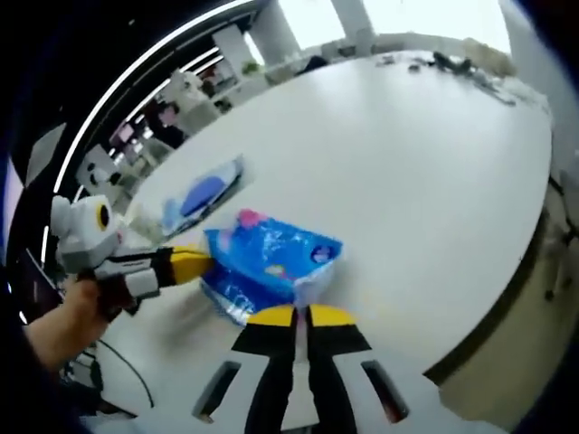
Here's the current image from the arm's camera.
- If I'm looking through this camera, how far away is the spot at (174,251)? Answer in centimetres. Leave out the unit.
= 16.4
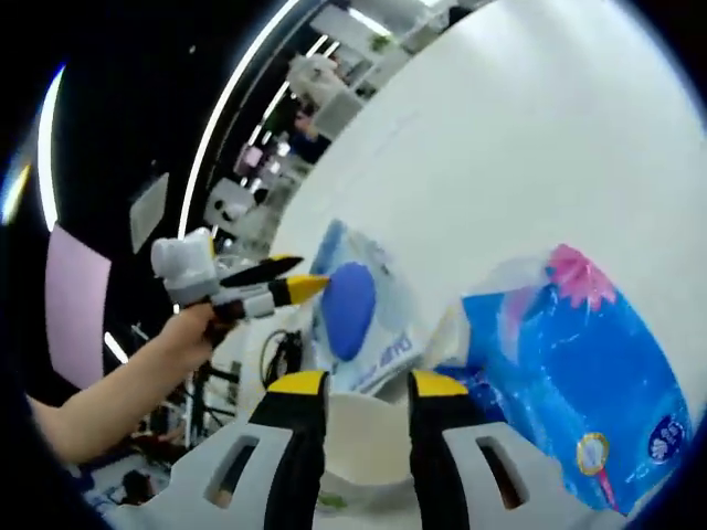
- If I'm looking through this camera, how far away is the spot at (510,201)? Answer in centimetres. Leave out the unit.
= 13.1
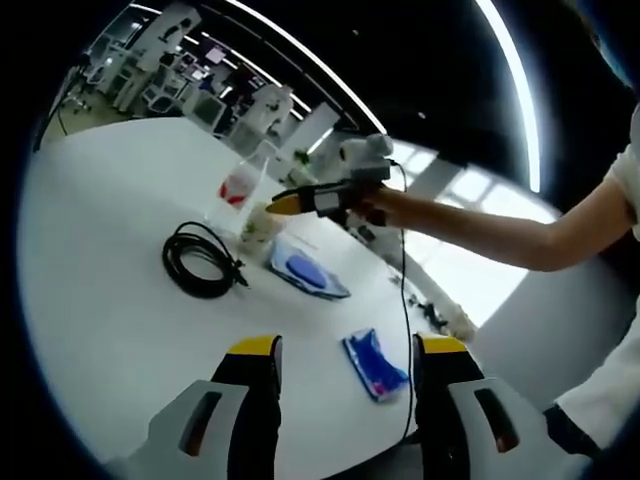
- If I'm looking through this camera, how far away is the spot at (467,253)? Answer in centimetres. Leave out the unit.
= 229.8
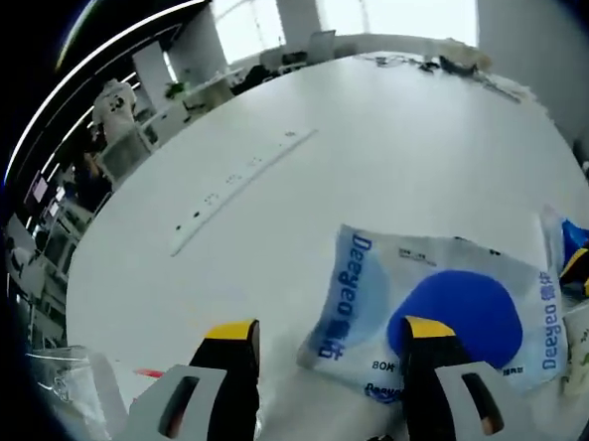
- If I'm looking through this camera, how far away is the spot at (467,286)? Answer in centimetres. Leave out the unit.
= 10.7
